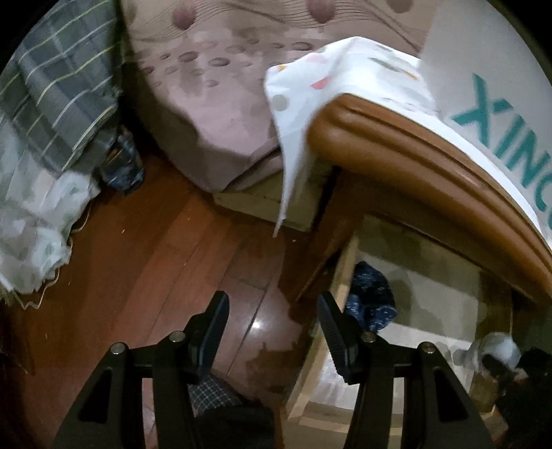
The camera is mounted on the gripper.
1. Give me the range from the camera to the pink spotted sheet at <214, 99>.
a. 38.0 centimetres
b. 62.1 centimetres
a. 38.0 centimetres
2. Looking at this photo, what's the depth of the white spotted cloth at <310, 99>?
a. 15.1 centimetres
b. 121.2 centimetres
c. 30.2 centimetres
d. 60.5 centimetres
c. 30.2 centimetres
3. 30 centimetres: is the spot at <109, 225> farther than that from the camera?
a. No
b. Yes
b. Yes
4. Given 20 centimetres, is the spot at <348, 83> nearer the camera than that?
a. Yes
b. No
a. Yes
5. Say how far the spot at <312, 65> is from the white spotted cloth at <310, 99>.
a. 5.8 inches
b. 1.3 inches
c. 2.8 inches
c. 2.8 inches
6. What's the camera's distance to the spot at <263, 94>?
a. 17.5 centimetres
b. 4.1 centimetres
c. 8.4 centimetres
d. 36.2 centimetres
d. 36.2 centimetres
